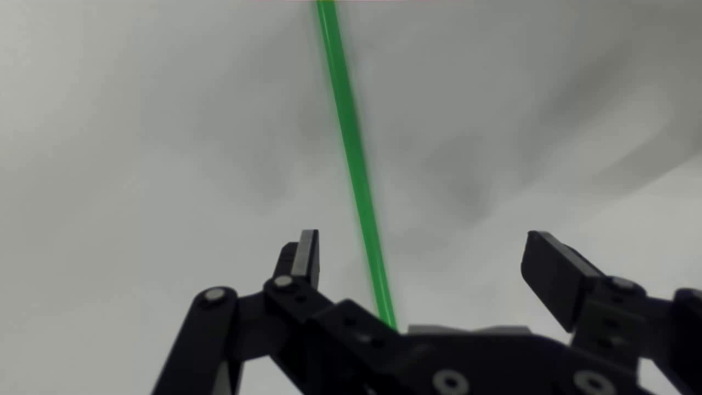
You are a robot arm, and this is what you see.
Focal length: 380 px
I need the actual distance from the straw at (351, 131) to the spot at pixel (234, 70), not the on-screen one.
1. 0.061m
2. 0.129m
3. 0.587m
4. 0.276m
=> 1. 0.061m
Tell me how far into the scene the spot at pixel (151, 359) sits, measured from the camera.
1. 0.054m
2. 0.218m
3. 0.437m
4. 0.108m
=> 2. 0.218m
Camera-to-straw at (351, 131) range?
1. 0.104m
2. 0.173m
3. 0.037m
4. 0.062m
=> 2. 0.173m
